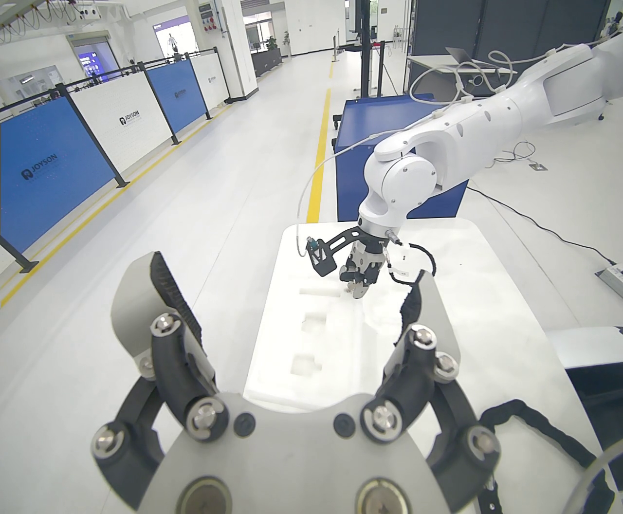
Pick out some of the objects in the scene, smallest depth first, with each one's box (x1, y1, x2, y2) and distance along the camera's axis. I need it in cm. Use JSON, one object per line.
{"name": "white desk", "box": [244, 219, 601, 514], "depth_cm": 45.9}
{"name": "blue partition panel", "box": [334, 95, 467, 221], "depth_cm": 89.1}
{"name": "laptop", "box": [445, 47, 498, 69], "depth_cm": 186.3}
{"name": "white desk", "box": [407, 55, 517, 74], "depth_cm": 220.1}
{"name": "dark gray partition", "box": [409, 0, 482, 55], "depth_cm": 276.7}
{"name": "white partition panel", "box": [71, 73, 171, 172], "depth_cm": 286.1}
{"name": "blue partition panel", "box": [147, 60, 206, 132], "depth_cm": 372.8}
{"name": "white partition panel", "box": [191, 53, 229, 110], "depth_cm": 456.9}
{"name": "dark gray partition", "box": [251, 48, 282, 77], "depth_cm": 612.1}

